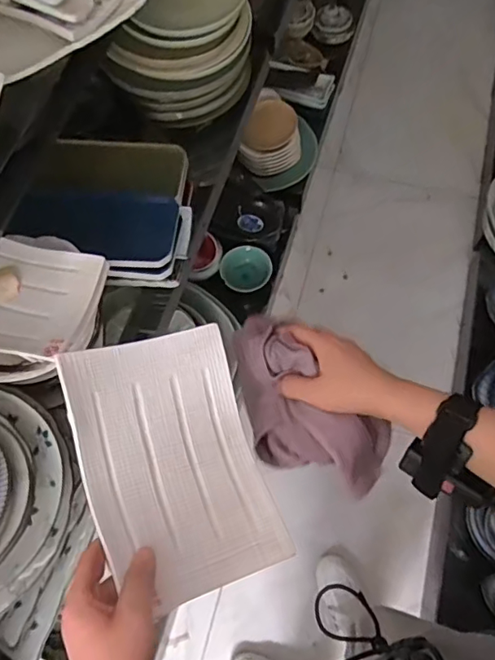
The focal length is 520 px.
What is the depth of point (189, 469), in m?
0.429
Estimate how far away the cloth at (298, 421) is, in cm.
48.8
